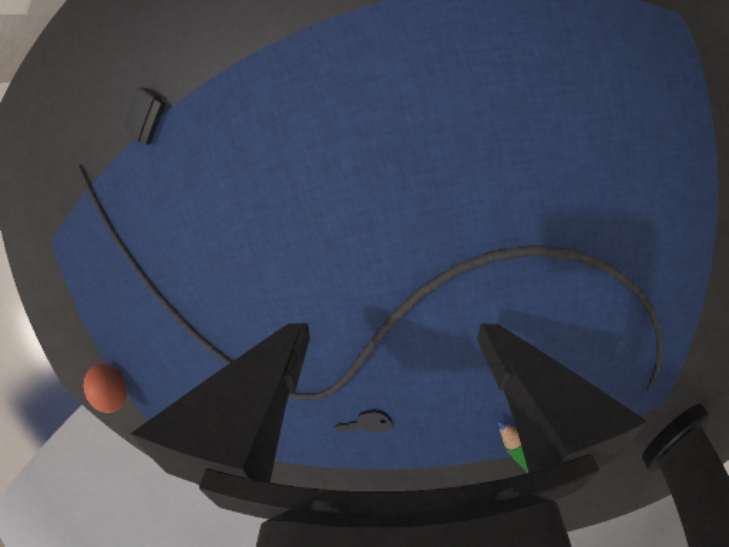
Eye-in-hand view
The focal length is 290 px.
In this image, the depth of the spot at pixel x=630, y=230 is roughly 9.3 cm.
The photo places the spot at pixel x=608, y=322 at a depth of 11.3 cm.
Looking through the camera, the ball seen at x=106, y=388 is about 19.3 cm away.
